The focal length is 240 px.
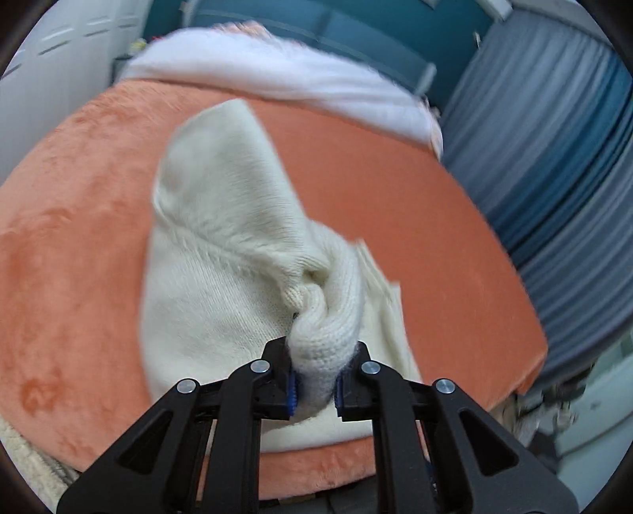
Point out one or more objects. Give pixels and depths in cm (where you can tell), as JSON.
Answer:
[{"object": "sweater", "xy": [222, 276], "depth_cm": 13.4}, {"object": "bed", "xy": [79, 237]}]

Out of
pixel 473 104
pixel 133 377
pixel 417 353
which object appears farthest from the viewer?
pixel 473 104

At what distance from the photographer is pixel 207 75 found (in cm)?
59.5

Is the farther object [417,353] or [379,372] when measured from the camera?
[417,353]

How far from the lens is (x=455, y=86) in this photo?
1498 mm

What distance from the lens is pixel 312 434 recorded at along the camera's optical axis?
18.0 centimetres

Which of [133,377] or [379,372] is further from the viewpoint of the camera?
[133,377]

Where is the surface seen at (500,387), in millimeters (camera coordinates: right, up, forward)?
(381, -273, 335)

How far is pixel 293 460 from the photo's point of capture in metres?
0.17

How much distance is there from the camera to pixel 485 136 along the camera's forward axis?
4.209 ft

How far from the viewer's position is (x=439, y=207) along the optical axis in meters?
0.72

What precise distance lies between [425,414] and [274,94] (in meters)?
0.94

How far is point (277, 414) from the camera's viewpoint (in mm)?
65

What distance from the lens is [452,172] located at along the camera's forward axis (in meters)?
1.58

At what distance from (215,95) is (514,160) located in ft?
5.53

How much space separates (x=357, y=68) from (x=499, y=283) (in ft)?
3.97

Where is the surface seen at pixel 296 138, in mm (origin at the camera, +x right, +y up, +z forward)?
(-52, 315, 593)

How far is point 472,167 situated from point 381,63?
100.5cm
